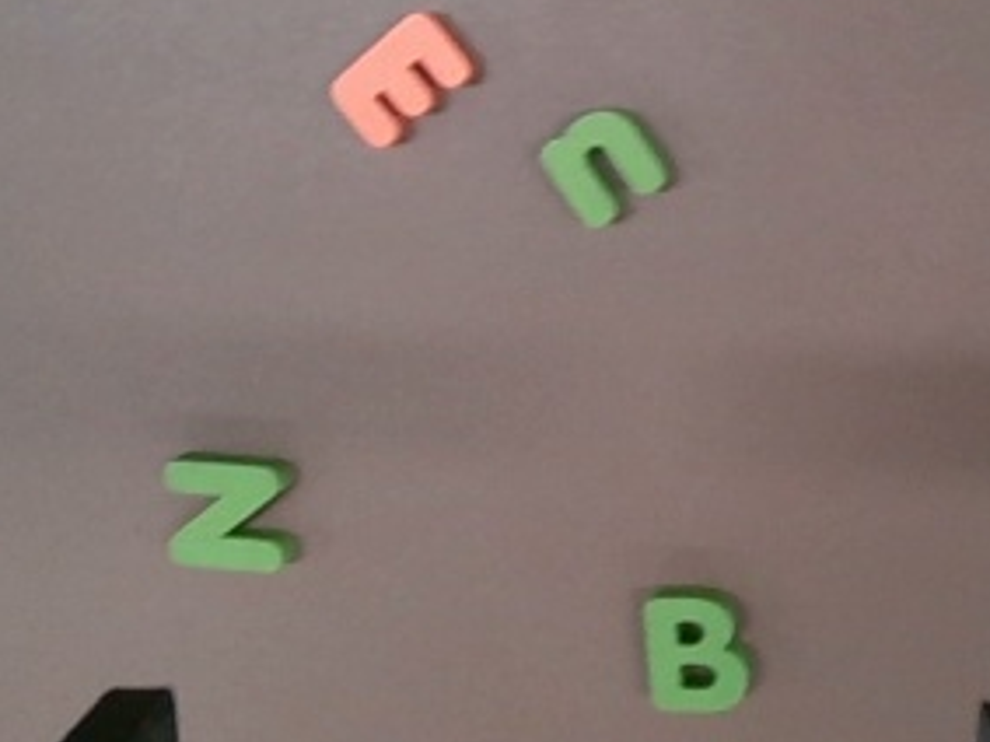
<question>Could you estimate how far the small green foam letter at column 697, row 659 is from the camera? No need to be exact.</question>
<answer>34 cm</answer>
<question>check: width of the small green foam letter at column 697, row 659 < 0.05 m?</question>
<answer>Yep</answer>
